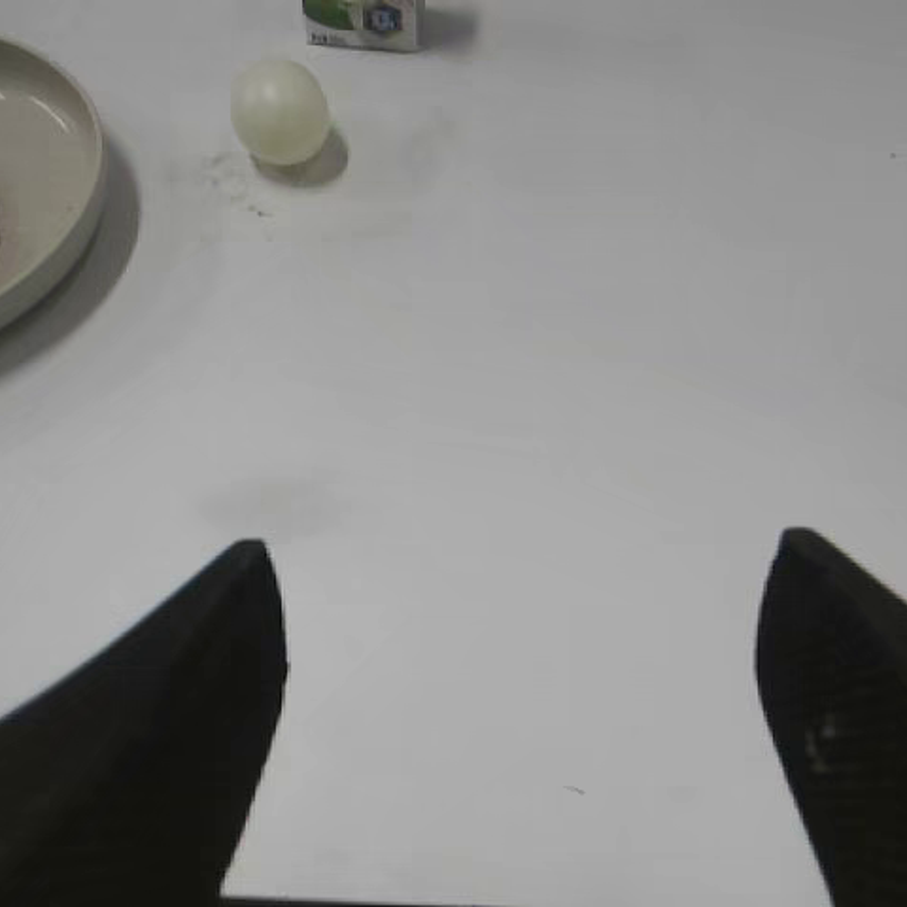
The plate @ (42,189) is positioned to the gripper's left.
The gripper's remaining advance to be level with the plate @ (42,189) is 33.4 centimetres.
